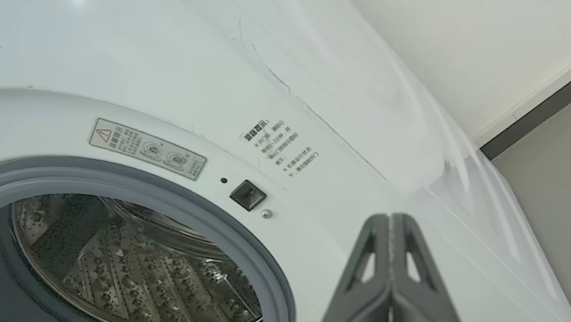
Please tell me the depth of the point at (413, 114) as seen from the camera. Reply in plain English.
Seen from the camera, the point at (413, 114) lies at a depth of 572 millimeters.
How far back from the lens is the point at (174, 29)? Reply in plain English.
The camera's distance to the point at (174, 29) comes out to 296 millimeters.
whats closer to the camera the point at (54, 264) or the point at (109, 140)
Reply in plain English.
Checking the point at (54, 264) against the point at (109, 140), the one with less depth is the point at (109, 140).
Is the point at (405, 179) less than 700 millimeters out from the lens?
Yes.
